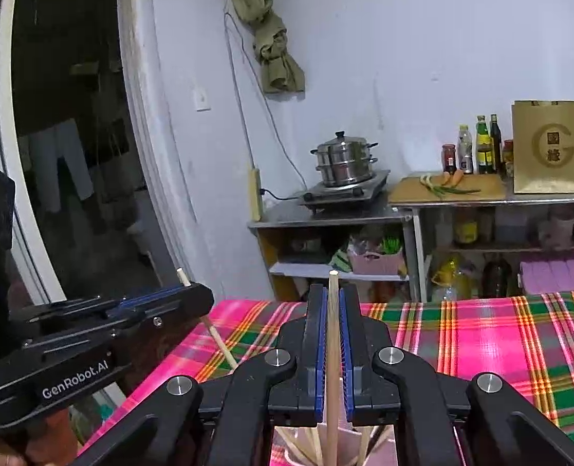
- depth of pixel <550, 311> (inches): 16.0
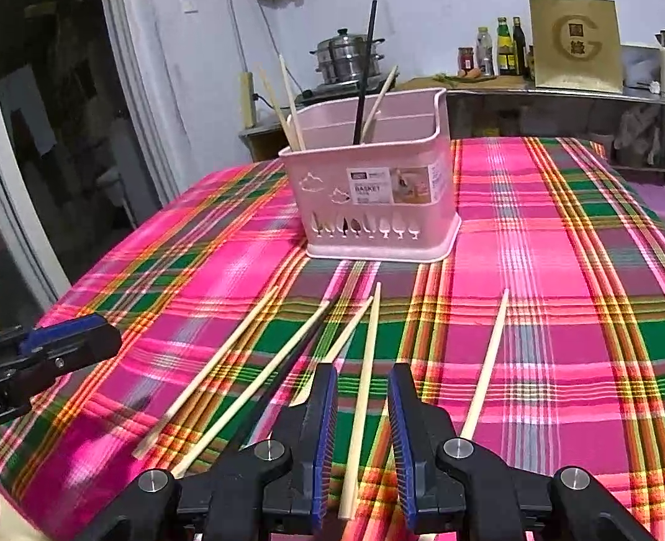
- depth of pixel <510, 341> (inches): 9.1
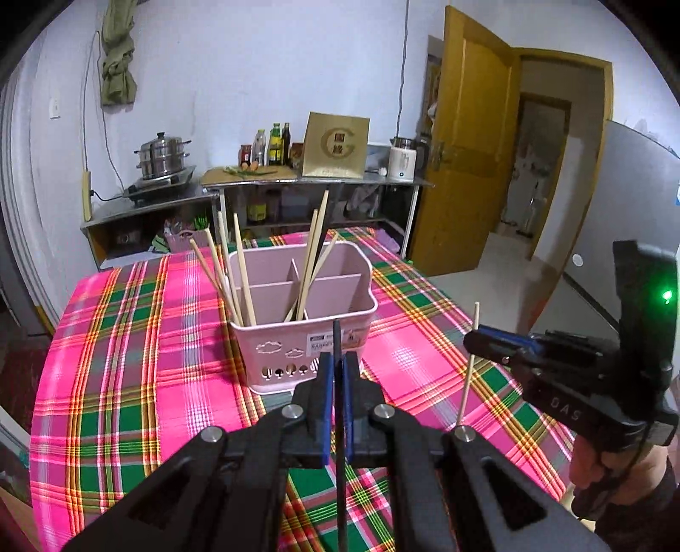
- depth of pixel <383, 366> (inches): 13.3
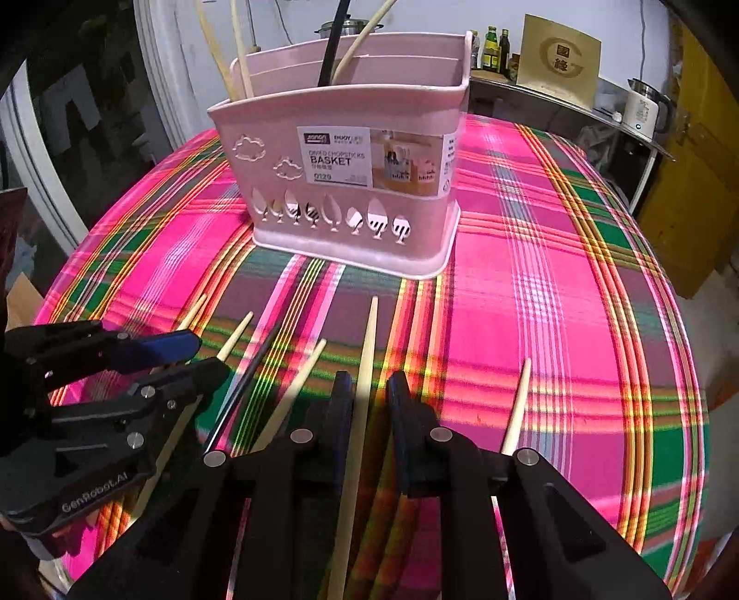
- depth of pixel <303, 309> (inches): 6.4
